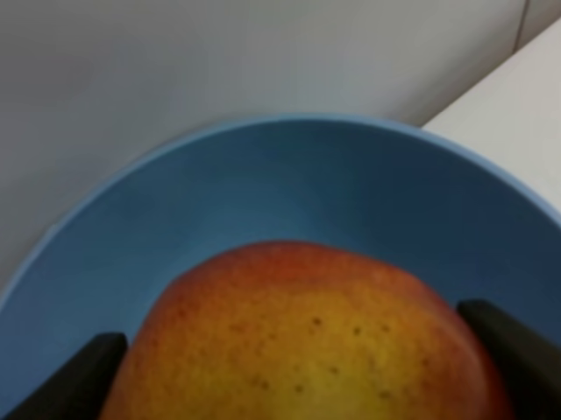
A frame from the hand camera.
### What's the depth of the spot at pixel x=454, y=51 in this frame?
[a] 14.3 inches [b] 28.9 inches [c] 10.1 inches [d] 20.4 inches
[c] 10.1 inches

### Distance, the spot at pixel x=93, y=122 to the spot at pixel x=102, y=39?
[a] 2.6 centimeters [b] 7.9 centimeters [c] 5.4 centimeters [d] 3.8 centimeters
[a] 2.6 centimeters

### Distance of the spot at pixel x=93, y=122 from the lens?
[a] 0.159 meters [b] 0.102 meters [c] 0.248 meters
[a] 0.159 meters

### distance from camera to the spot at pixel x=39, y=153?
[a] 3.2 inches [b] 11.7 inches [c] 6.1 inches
[c] 6.1 inches

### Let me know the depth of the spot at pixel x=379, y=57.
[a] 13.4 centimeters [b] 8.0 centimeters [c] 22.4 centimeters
[c] 22.4 centimeters

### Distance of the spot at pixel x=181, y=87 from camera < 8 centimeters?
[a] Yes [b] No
[b] No

